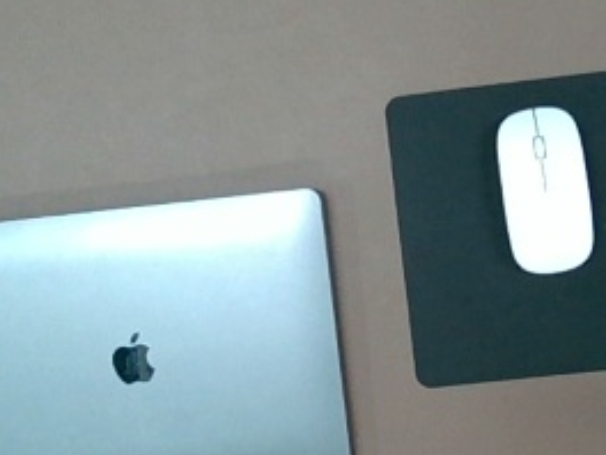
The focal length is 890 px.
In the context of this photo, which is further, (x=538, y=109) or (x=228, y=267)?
(x=228, y=267)

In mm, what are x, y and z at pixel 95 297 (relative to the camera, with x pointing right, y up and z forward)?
(-148, -52, 668)

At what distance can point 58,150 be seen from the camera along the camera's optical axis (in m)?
0.68

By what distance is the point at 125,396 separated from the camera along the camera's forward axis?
66.8 centimetres

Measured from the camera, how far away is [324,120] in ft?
2.10

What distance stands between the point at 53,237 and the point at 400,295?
0.25 meters

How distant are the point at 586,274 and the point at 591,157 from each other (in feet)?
0.27

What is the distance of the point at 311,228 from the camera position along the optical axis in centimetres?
63.5

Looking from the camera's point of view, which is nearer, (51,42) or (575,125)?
(575,125)

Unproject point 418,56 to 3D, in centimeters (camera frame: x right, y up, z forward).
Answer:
(8.2, 11.9, 62.5)

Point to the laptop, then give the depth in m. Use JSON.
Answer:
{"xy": [141, 352], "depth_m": 0.664}

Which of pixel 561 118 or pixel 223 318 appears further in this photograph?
pixel 223 318

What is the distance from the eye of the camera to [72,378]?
0.68 m

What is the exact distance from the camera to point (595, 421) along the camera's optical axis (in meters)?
0.61

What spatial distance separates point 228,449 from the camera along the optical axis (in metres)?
0.66

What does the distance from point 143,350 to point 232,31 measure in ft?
0.78

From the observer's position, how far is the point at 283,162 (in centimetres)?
64.7

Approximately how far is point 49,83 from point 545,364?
0.41 metres
